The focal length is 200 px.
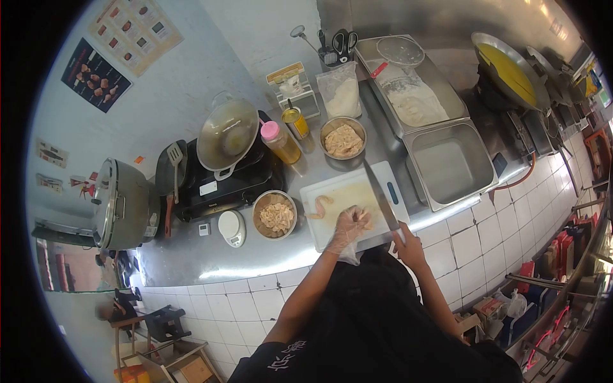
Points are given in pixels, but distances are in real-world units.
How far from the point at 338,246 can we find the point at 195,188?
2.156 feet

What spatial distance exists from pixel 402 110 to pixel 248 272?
3.044 ft

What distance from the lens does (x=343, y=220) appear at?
0.54 metres

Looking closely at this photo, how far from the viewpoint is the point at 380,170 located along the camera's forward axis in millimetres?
690

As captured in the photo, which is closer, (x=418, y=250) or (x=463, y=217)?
(x=418, y=250)

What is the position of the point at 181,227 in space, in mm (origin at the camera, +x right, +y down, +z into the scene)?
(-786, 203, 851)

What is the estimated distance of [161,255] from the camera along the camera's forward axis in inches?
30.96

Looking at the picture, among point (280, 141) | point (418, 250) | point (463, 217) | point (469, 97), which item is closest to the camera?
point (418, 250)

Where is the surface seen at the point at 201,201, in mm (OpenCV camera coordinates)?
(-553, 50, 751)

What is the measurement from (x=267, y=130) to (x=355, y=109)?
0.35 m

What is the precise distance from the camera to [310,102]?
0.76 metres

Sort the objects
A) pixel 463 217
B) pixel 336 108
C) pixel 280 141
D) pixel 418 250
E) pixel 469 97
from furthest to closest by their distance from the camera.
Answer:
pixel 463 217 > pixel 469 97 > pixel 336 108 > pixel 280 141 > pixel 418 250

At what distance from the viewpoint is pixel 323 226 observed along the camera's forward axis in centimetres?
68.2

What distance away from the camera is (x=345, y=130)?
72.0cm

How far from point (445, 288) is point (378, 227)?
118.4 centimetres

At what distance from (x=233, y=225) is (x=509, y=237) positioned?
2.19 metres

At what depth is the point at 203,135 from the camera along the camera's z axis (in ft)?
2.06

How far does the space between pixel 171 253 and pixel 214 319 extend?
1.36 metres

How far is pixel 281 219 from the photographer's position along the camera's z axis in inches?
27.23

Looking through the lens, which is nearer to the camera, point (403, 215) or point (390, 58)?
point (403, 215)

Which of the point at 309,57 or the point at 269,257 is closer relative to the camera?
the point at 309,57

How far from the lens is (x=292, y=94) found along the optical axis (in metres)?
0.65

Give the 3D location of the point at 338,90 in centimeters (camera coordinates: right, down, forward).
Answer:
(4.9, -37.3, 66.5)
